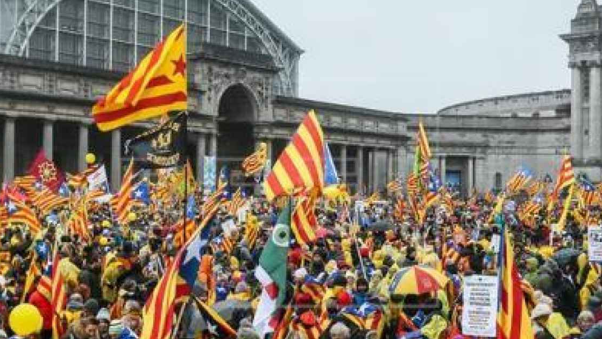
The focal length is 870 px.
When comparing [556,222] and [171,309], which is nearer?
[171,309]

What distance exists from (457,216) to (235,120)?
35274 millimetres

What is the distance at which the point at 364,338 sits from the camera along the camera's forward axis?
8948 mm

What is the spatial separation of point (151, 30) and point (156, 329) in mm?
67535

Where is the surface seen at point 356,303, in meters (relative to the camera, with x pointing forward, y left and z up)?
(12.46, -0.79, -1.91)

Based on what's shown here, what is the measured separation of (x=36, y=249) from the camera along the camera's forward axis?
17.5 meters

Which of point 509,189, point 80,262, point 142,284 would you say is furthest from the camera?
point 509,189

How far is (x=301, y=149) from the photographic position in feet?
41.1

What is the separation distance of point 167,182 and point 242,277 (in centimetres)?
2045

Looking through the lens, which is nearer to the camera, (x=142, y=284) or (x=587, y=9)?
(x=142, y=284)

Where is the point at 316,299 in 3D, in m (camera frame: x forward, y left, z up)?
(12.53, -0.22, -1.87)

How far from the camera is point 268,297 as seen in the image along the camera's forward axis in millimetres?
9072

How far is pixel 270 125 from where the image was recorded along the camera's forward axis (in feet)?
220

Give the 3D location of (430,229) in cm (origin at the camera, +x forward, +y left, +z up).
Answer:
(2819, -413, -193)

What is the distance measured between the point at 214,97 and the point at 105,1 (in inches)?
555

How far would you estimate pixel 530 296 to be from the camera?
10.9 meters

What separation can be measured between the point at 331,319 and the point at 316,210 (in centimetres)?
2485

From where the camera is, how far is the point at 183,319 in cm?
1109

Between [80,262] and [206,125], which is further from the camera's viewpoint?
[206,125]

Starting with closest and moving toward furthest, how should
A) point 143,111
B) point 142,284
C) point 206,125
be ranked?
point 143,111
point 142,284
point 206,125

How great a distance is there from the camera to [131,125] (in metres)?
58.2

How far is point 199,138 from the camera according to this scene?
61.0m

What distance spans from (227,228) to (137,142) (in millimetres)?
4953
